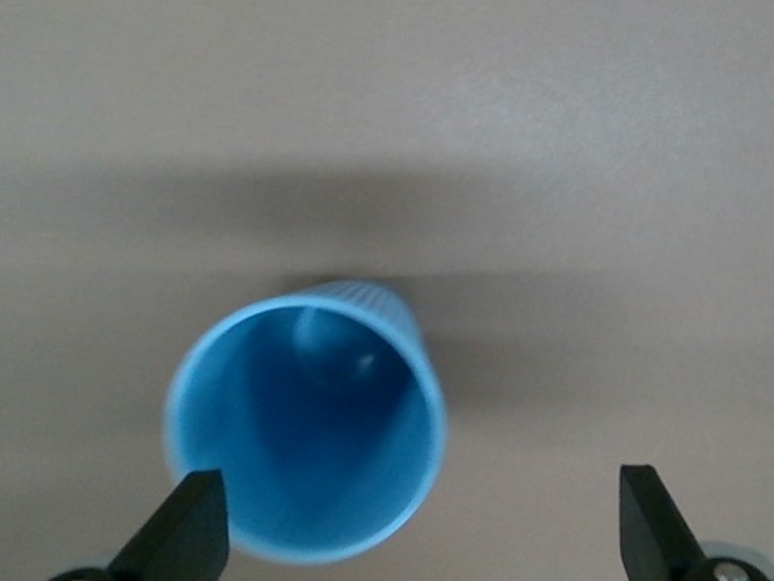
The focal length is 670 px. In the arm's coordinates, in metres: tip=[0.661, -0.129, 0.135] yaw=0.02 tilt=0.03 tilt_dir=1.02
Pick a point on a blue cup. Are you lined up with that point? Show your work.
Blue cup: pixel (308, 396)
Going straight down, the gripper lands at: (435, 341)
Gap right in the picture ≈ -0.055 m
Gap up in the picture ≈ -0.021 m
Picture right, in the arm's axes = (cos(yaw), sin(yaw)) = (cos(0.02), sin(0.02)) = (1.000, 0.020)
Picture up, in the arm's axes = (-sin(yaw), cos(yaw)) = (-0.020, 1.000)
Move = gap right × picture right + gap up × picture up = -0.055 × (1.000, 0.020) + (-0.021) × (-0.020, 1.000) = (-0.055, -0.022) m
New position = tip + move = (0.661, -0.129) + (-0.055, -0.022) = (0.606, -0.151) m
Distance to move = √((-0.055)² + (-0.022)²) = 0.059 m
Lined up (within 0.02 m)? 0.059 ≥ 0.02, so no
